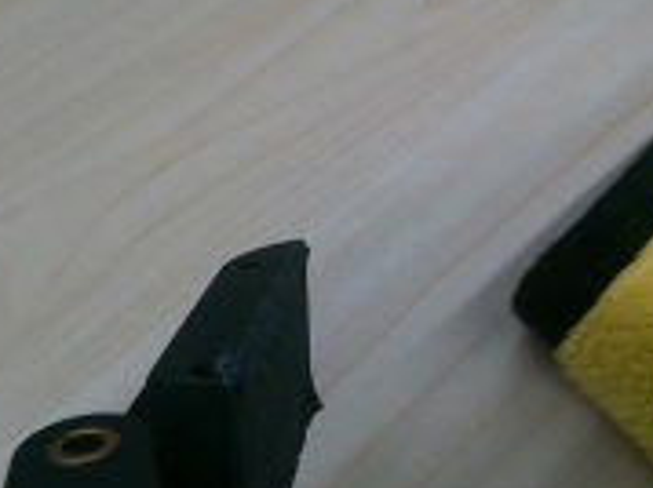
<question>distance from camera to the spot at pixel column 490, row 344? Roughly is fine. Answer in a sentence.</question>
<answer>The distance from the camera to the spot at pixel column 490, row 344 is 0.13 meters.</answer>
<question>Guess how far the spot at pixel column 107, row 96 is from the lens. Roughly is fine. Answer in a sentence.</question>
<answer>The camera sees the spot at pixel column 107, row 96 at a depth of 0.17 meters.</answer>
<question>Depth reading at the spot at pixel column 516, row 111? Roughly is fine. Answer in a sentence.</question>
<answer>From the viewpoint of this photo, the spot at pixel column 516, row 111 is 0.16 meters away.</answer>
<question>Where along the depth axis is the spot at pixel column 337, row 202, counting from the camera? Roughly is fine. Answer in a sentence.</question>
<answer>The camera is separated from the spot at pixel column 337, row 202 by 0.15 meters.</answer>
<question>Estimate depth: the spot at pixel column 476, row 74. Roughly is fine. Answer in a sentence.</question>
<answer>The spot at pixel column 476, row 74 lies at roughly 0.17 meters from the camera.</answer>
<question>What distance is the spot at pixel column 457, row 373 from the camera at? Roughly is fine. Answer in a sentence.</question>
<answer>Seen from the camera, the spot at pixel column 457, row 373 lies at a depth of 0.13 meters.</answer>
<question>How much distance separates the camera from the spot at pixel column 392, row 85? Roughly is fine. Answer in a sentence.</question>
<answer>The picture puts the spot at pixel column 392, row 85 at a depth of 0.17 meters.</answer>
